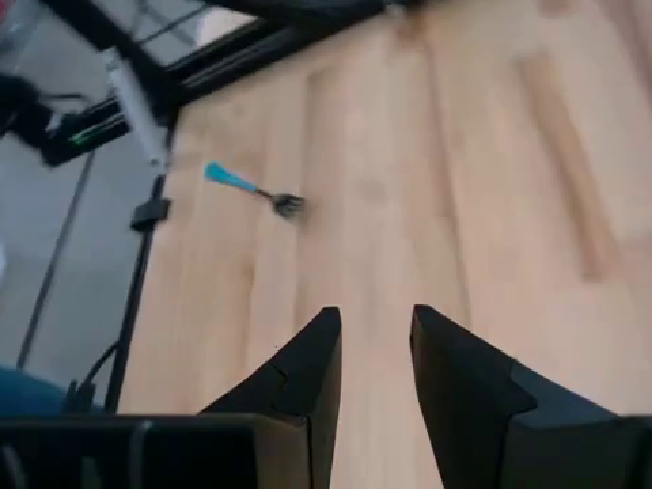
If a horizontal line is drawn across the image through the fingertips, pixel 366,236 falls above it.
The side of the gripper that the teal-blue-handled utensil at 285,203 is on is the left.
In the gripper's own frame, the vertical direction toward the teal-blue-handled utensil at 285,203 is down.
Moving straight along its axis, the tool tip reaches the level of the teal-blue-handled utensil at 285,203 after 11.9 inches.
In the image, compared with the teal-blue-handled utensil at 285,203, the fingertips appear lower.
